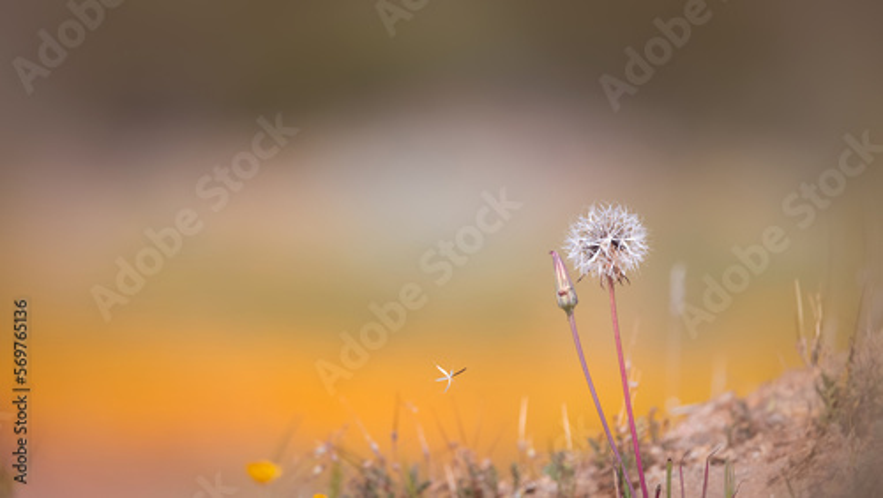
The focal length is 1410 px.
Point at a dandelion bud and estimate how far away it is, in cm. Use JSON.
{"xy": [564, 285], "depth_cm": 64.1}
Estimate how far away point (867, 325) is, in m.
0.81
